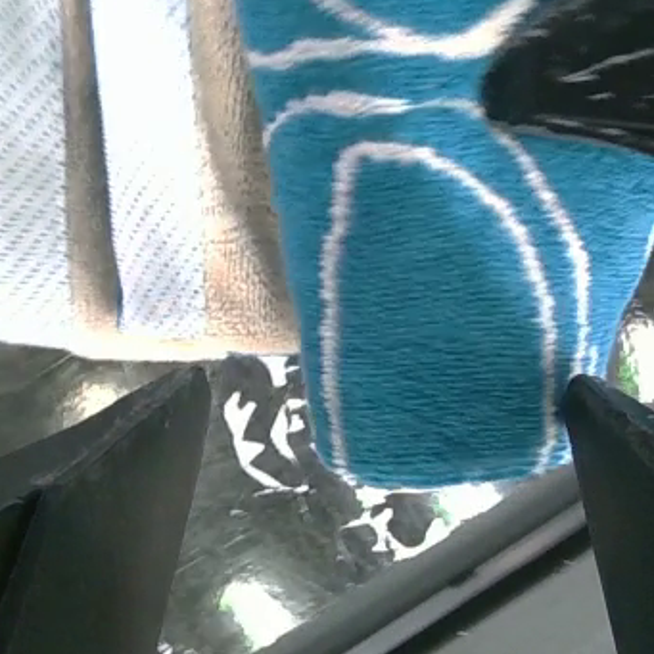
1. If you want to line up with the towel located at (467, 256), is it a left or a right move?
right
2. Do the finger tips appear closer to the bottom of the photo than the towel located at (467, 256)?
yes
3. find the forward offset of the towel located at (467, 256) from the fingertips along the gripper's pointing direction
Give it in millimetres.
roughly 12 mm
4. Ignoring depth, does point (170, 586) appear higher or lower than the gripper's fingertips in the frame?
lower
